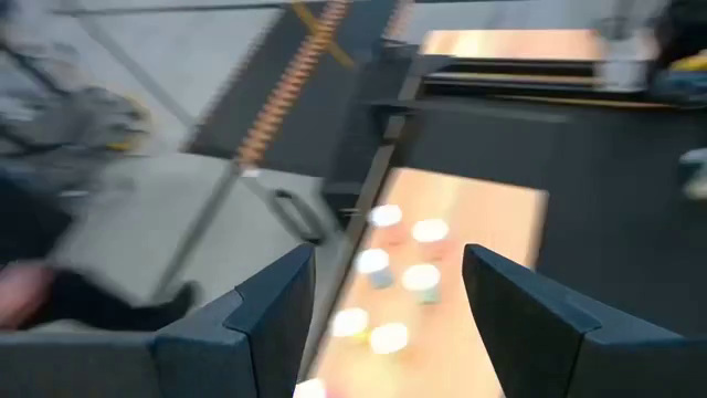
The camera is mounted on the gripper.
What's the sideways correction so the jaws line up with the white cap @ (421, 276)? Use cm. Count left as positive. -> -5.7
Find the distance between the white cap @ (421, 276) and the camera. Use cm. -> 37.5
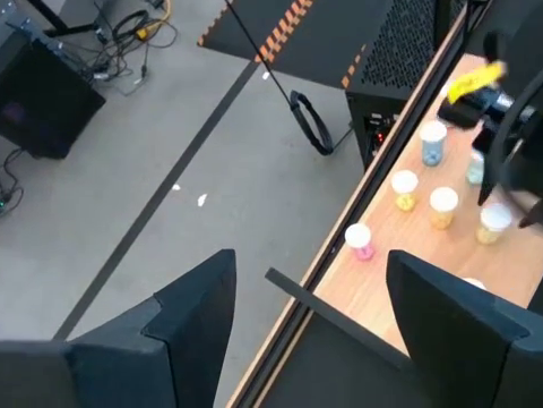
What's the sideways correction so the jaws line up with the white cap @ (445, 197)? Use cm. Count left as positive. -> -16.3
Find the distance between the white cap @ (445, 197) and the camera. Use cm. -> 38.0
